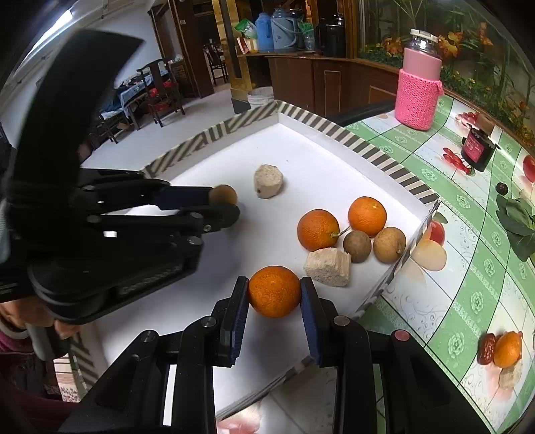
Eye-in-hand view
(1) Is the beige round chunk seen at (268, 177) too wide to be grasped by fingers that can open only to 2 inches?
Solution: no
(2) To bring the pink knitted jar to the white tray seen at (326, 175), is the motion to the right or to the left in the image?
Solution: left
(3) Relative to the photo, should the pink knitted jar be pushed down or up so it arrives at the white tray seen at (326, 175)?
Solution: down
(4) left or right: which way does the beige round chunk go to reach the pink knitted jar?
Solution: right
(5) Vertically in the frame, which direction is the pink knitted jar from the beige round chunk: down or up?
Solution: up
